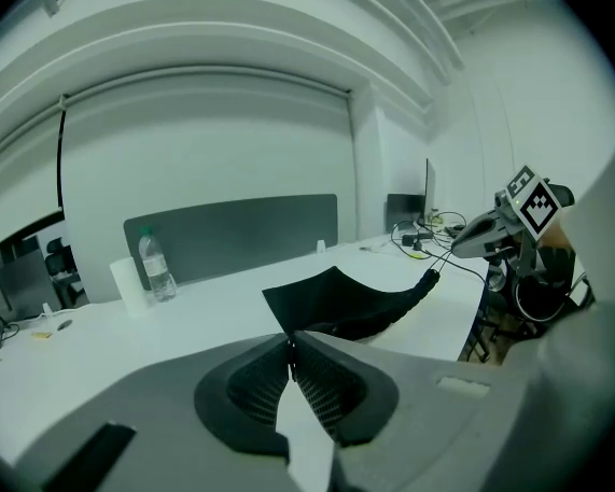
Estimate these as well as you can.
The distance between the lens and the spot at pixel x=394, y=354 is 68 mm.
The camera sees the spot at pixel x=345, y=278 at a depth of 455 mm.
The distance between the camera and the spot at pixel x=340, y=381 comes out to 61 mm.
Comparing how far the spot at pixel x=215, y=192 and the spot at pixel x=324, y=131 are from the camera, the farther is the spot at pixel x=324, y=131.
